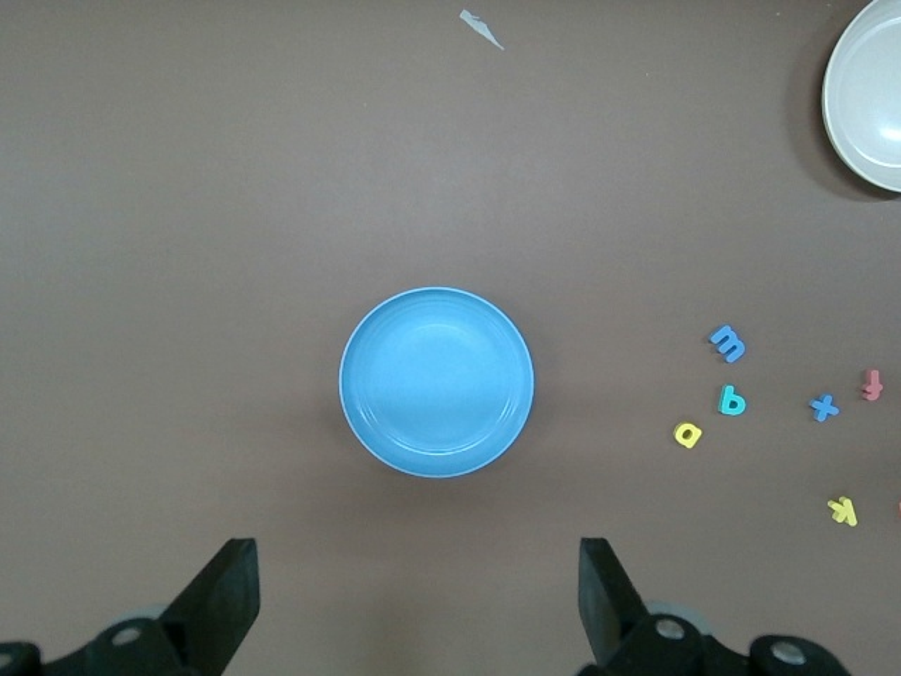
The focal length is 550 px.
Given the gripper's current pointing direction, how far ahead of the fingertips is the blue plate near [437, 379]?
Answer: ~41.1 cm
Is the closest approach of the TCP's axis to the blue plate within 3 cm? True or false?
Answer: true
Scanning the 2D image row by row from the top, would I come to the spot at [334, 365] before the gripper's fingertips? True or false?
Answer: true
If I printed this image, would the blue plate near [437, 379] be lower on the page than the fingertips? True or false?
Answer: false
